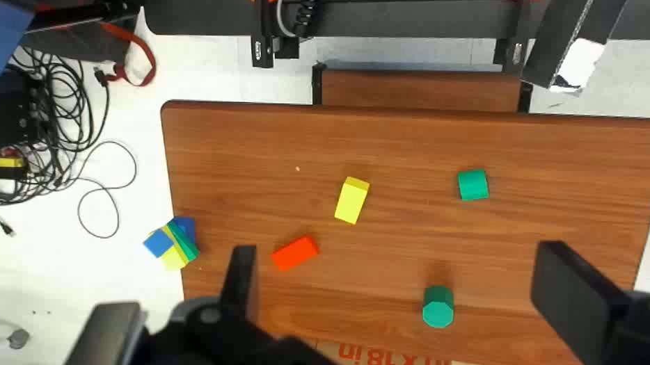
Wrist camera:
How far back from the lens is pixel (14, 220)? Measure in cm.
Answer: 187.6 cm
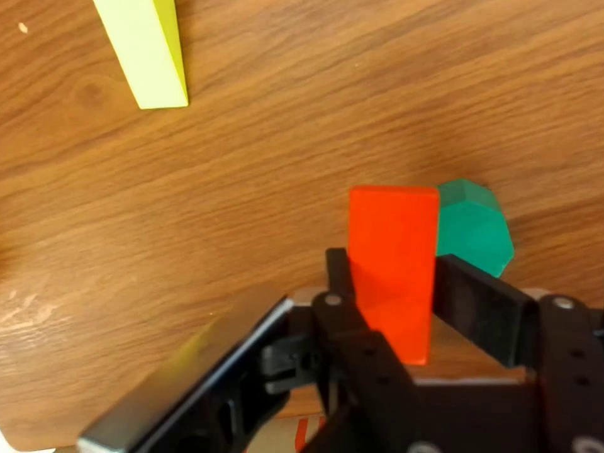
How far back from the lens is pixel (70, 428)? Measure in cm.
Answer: 36.6 cm
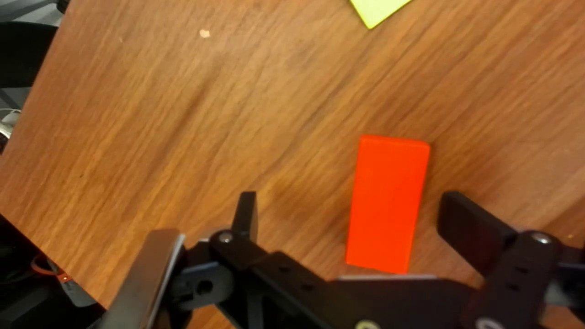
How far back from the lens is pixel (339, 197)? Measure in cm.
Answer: 17.4 cm
